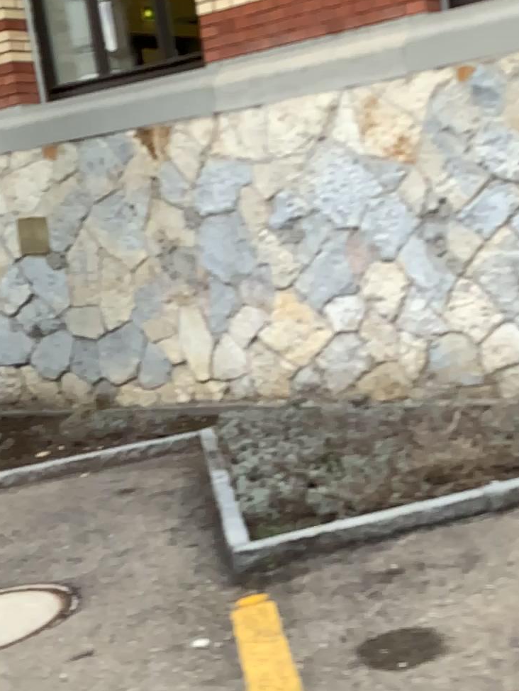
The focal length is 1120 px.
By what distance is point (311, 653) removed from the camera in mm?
3327

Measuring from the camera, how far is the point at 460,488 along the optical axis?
4.50 meters

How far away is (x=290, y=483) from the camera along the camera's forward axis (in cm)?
457

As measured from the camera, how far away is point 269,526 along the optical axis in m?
4.45

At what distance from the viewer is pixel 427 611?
345cm

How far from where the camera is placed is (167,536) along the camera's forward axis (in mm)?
4781
